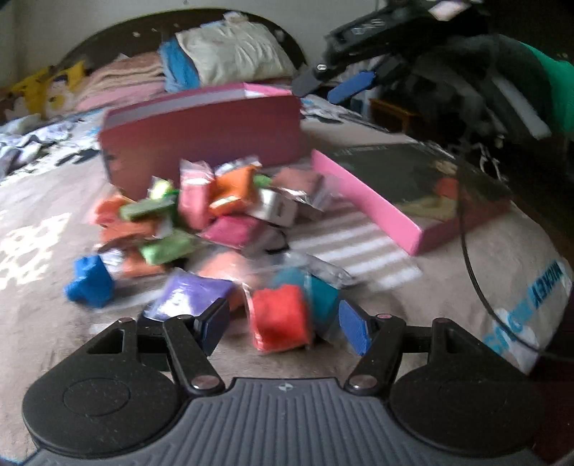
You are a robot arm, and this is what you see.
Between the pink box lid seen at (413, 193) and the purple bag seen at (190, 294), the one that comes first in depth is the purple bag.
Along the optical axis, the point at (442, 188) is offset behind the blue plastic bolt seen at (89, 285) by 12.3 cm.
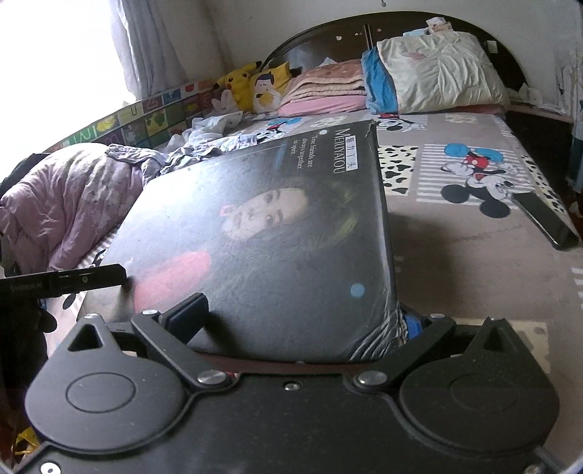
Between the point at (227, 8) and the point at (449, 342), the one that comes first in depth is the point at (449, 342).
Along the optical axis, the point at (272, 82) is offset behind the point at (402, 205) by 114.0 cm.
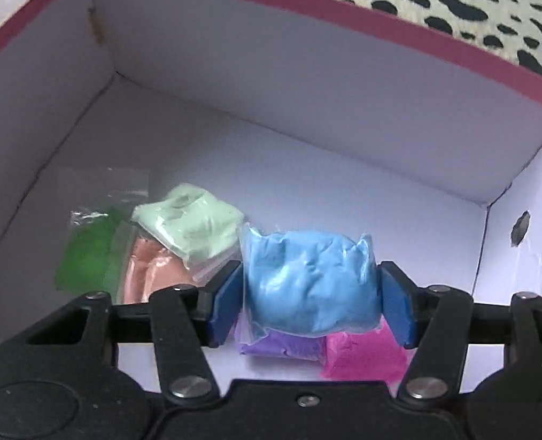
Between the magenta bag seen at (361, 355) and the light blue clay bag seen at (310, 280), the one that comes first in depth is the light blue clay bag.
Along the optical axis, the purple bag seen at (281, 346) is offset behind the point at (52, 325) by 10.7 cm.
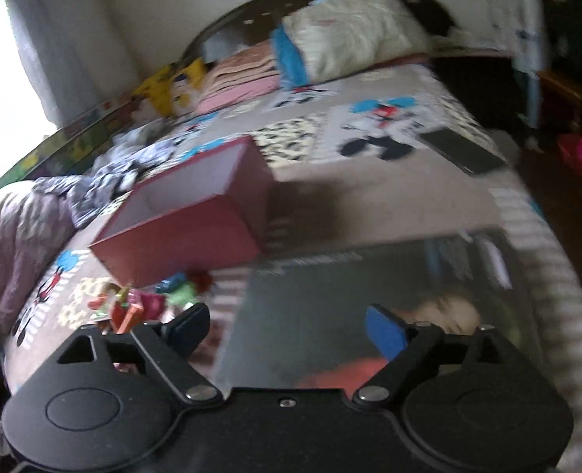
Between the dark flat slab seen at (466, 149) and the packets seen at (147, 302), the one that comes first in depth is the packets.
